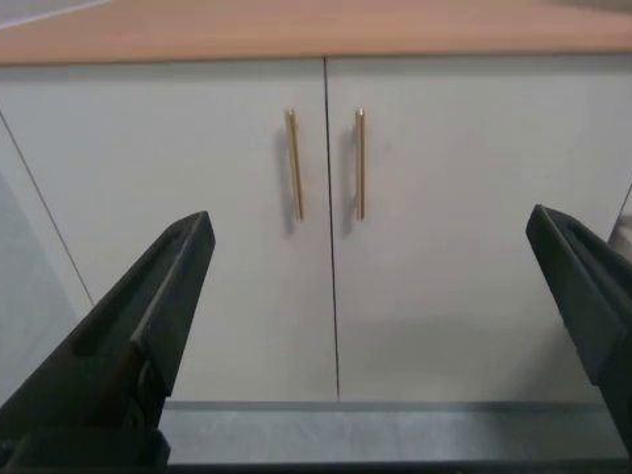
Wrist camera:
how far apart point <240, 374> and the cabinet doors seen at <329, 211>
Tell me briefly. Taking depth into account, point <240, 374> and the cabinet doors seen at <329, 211> are 38.6 cm apart.
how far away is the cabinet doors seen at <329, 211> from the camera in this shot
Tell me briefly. Measured from the camera, the cabinet doors seen at <329, 211> is 56.4 cm away.
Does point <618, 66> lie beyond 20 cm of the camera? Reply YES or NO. YES.
